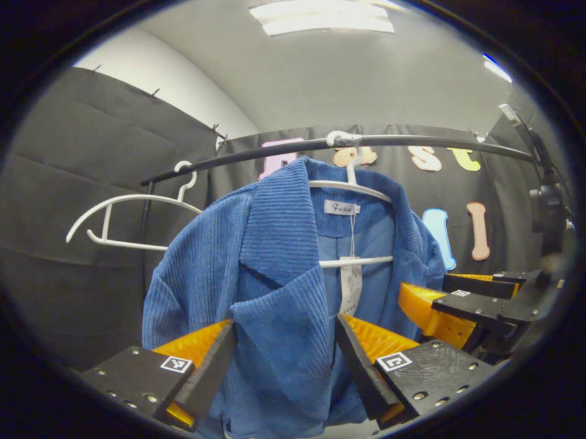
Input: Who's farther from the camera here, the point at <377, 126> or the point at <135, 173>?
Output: point at <135, 173>
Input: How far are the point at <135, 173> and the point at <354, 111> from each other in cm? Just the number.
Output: 240
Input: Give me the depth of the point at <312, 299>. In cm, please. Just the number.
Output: 6
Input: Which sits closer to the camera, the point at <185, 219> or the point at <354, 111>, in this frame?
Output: point at <185, 219>
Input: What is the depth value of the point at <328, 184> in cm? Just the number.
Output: 10
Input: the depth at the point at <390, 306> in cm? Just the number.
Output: 10
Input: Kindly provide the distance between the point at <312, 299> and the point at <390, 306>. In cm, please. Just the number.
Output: 8
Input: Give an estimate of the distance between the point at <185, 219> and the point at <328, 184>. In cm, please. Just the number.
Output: 104
